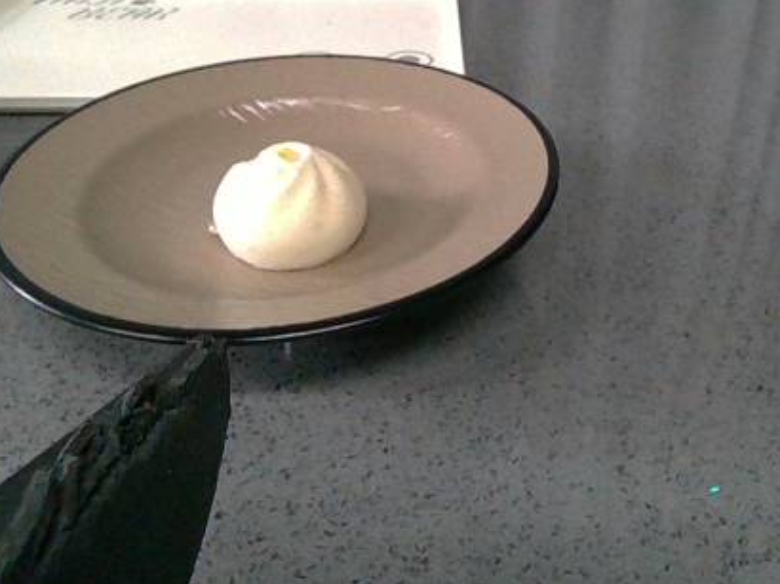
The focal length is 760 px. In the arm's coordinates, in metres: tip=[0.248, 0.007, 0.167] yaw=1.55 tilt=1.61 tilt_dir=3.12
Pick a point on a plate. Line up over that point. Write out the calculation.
Plate: at (442, 155)
Going straight down, the gripper lands: below the picture
Error right in the picture ≈ -0.019 m
Error up in the picture ≈ 0.241 m
Picture right, in the arm's axes = (cos(yaw), sin(yaw)) = (cos(1.55), sin(1.55)) = (0.021, 1.000)
Picture up, in the arm's axes = (-sin(yaw), cos(yaw)) = (-1.000, 0.021)
Move = error right × picture right + error up × picture up = -0.019 × (0.021, 1.000) + 0.241 × (-1.000, 0.021) = (-0.241, -0.014) m
New position = tip + move = (0.248, 0.007) + (-0.241, -0.014) = (0.007, -0.007) m
Length of the move = √((-0.241)² + (-0.014)²) = 0.241 m
Lined up to begin with (within 0.02 m)? 0.241 ≥ 0.02, so no
